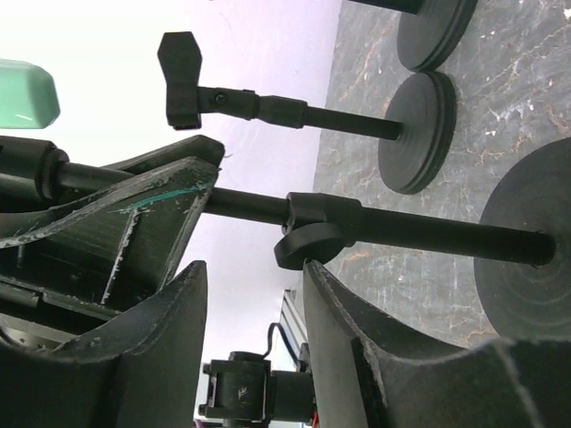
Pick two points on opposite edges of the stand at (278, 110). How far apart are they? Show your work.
True size ≈ 22.9 cm
Opposite edges: (167, 92), (451, 138)
Size in pixels = √((451 − 167)² + (138 − 92)²) = 288 px
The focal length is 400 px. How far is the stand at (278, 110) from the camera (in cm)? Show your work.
Distance from the camera = focal length × true size / size in pixels = 400 × 22.9 / 288 = 31.8 cm
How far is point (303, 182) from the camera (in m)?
0.789
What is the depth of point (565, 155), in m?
0.189
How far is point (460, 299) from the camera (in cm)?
27.7
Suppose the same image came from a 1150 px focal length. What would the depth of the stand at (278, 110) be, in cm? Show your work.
Distance from the camera = focal length × true size / size in pixels = 1150 × 22.9 / 288 = 91.4 cm
